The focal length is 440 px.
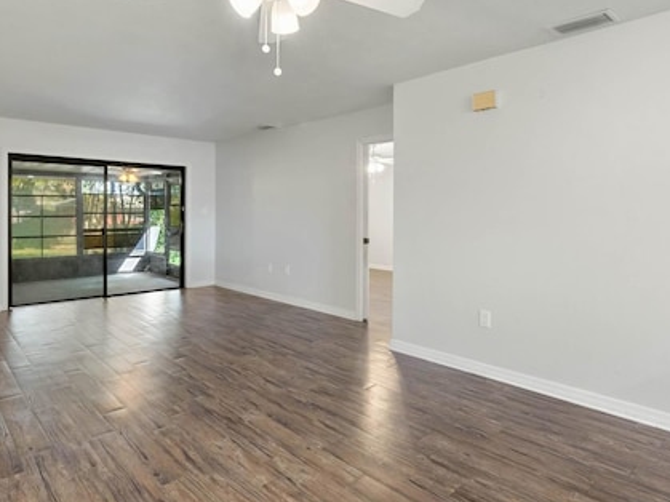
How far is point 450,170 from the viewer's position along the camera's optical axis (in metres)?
3.69

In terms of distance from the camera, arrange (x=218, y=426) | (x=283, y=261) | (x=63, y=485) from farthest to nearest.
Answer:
(x=283, y=261), (x=218, y=426), (x=63, y=485)

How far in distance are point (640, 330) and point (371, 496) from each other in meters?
1.98

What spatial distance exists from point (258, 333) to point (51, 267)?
3.71 m

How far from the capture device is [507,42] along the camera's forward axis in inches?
120

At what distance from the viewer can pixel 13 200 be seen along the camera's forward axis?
5.53 meters

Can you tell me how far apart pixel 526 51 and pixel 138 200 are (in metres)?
5.72

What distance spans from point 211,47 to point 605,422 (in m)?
3.52

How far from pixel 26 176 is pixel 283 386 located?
4817mm

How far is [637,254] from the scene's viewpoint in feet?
9.46

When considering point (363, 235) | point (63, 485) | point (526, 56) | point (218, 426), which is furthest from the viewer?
point (363, 235)

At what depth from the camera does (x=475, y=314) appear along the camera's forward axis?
364 cm

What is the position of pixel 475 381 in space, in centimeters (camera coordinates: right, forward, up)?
(104, 351, -97)

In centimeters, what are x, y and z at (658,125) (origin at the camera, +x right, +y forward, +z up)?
(193, 275, 76)

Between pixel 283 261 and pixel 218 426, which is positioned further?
pixel 283 261

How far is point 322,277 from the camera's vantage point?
5653 mm

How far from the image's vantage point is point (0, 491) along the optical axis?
6.63ft

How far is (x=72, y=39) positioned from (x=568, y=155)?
3.46 metres

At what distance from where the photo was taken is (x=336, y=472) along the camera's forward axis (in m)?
2.29

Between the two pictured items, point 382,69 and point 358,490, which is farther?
point 382,69

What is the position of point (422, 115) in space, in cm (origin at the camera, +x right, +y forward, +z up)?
(74, 381, 117)

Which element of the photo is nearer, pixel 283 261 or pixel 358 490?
pixel 358 490

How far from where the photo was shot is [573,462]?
97.2 inches
